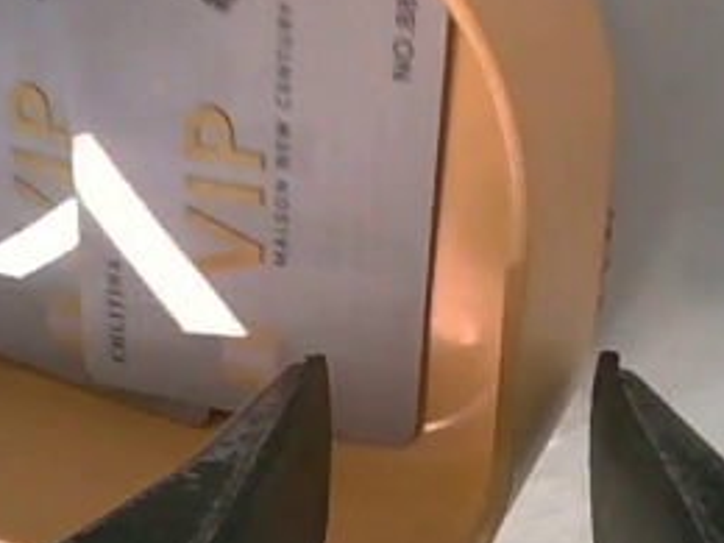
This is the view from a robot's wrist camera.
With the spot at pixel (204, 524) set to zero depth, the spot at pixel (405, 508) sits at 7.3 cm.
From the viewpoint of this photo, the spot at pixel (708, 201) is 15.1 cm away.
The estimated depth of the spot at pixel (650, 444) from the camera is 11.0 cm.
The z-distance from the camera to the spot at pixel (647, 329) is 16.2 cm.
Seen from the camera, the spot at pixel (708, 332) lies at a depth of 15.8 cm.
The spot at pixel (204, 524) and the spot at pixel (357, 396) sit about 8.3 cm from each other.
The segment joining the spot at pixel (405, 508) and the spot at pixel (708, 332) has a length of 4.8 cm.
